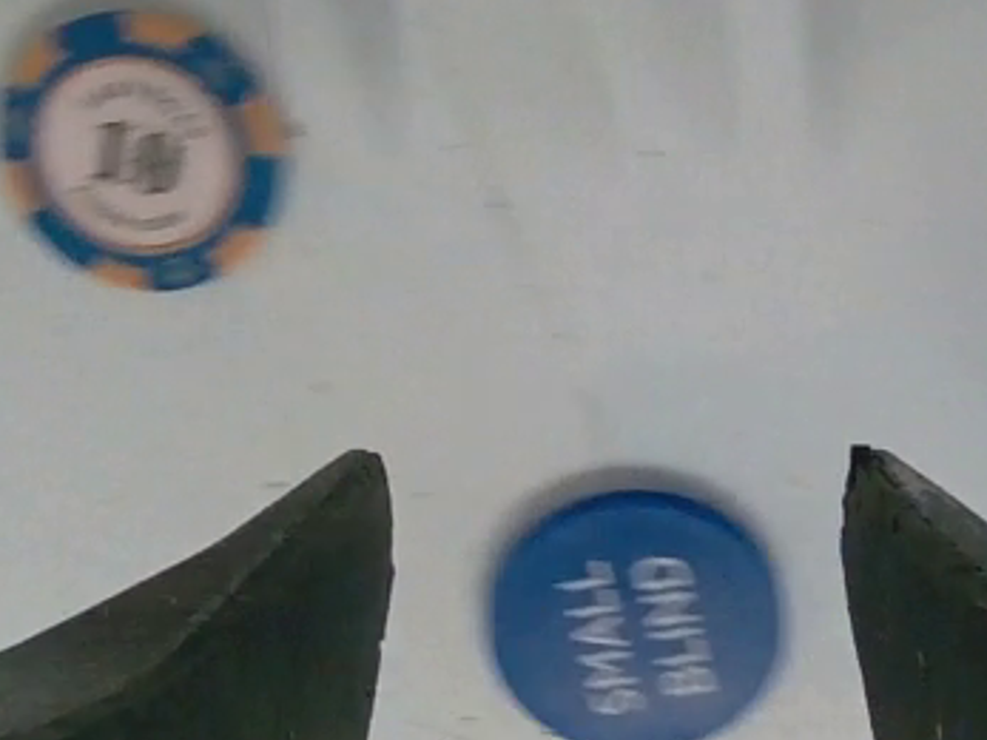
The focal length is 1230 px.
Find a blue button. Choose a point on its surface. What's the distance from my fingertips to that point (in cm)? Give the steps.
Where the fingertips would meet: at (614, 479), depth ~ 14.9 cm
Blue button: at (638, 624), depth ~ 20.0 cm
Forward = object depth - fingertip depth = 20.0 - 14.9 = 5.1 cm
Right of the fingertips ~ 0.4 cm
Down from the fingertips ~ 3.0 cm
Straight-line distance = sqrt(forward**2 + right**2 + down**2) = sqrt(5.1**2 + 0.4**2 + 3.0**2) = 5.9 cm
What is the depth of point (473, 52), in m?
0.168
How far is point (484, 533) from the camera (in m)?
0.195
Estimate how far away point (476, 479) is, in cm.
19.2
